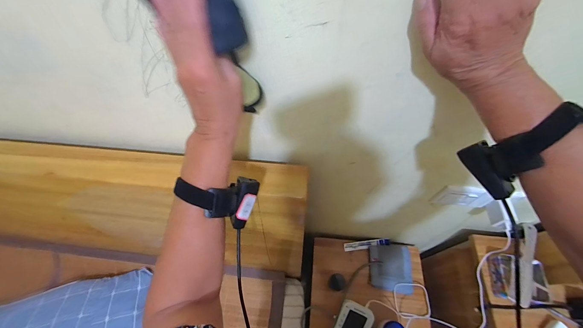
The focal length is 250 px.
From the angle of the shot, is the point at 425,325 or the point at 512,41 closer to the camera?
the point at 512,41

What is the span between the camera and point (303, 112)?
1.346ft

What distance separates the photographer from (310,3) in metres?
0.264

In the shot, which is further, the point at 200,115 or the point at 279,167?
the point at 279,167

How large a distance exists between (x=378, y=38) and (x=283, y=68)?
124mm

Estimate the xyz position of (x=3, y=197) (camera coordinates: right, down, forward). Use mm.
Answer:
(-766, 89, 660)

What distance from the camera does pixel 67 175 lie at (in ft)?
1.743

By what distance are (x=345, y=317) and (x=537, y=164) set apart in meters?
0.749

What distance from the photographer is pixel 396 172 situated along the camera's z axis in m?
0.541

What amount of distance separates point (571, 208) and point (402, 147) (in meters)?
0.257

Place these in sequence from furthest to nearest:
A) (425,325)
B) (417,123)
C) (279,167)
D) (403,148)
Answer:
(425,325), (279,167), (403,148), (417,123)

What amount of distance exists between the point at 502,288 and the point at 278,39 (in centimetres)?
77.4

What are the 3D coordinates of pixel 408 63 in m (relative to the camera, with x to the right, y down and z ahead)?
(0.147, -0.126, 0.311)

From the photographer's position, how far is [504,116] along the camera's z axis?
0.252m

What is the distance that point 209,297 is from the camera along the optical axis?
0.308 meters

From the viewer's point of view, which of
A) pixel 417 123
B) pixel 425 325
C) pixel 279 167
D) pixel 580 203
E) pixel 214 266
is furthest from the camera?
pixel 425 325

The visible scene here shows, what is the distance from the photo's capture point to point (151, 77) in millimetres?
387

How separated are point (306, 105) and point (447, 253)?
905mm

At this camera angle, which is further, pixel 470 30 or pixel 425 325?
pixel 425 325

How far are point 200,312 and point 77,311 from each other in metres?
0.853

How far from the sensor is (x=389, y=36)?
28.6cm

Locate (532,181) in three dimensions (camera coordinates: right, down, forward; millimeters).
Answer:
(234, 17, 240)

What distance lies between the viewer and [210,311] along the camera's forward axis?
30.6 cm
